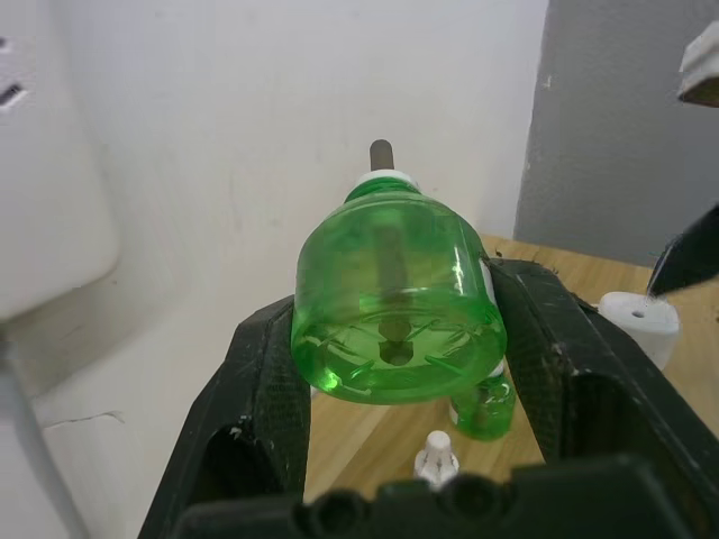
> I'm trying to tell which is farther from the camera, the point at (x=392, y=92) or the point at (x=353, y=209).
point at (x=392, y=92)
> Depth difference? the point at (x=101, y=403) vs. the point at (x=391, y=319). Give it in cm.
13.7
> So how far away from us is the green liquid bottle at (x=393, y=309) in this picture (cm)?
7.7
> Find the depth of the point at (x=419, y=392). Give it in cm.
9.6
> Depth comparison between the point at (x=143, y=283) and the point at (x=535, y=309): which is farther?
point at (x=143, y=283)
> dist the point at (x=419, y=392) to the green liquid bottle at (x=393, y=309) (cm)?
2.8
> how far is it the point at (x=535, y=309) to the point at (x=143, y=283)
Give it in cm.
19.7
